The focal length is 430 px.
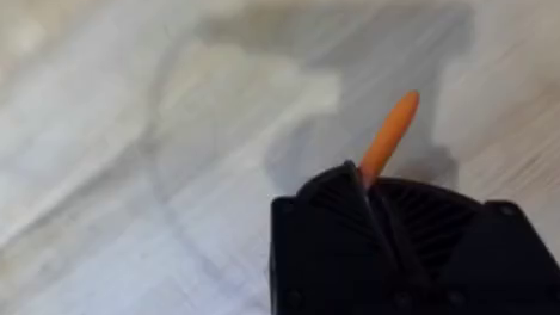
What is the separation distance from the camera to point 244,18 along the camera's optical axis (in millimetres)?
280

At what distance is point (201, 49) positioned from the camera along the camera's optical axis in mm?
287

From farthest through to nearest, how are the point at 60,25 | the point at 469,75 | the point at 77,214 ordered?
1. the point at 77,214
2. the point at 60,25
3. the point at 469,75

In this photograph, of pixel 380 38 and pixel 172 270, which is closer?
pixel 380 38

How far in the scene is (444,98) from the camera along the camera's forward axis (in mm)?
277

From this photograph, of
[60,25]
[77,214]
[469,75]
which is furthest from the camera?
[77,214]

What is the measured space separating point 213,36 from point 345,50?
8.7 cm

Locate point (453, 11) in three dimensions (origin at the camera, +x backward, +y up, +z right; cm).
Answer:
(-26.8, 8.9, 10.5)

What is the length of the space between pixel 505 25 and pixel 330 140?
0.125m

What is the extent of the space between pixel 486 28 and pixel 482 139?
6.8 centimetres

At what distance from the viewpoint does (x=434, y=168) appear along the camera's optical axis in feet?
0.936

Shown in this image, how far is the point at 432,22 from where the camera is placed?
270 millimetres

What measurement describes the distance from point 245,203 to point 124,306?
0.124 meters

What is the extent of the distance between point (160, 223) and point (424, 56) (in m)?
0.211

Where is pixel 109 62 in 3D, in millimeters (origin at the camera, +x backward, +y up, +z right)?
(-295, 65, -118)

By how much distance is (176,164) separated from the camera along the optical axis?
30.2cm

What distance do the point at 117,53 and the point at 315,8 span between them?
0.137 metres

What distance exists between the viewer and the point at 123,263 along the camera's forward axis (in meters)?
0.318

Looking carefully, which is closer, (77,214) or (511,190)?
(511,190)

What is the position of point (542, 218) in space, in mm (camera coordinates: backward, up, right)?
(-284, -39, 167)

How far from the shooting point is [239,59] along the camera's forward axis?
0.286m

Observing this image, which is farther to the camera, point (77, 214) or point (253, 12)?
point (77, 214)

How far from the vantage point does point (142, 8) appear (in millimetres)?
286
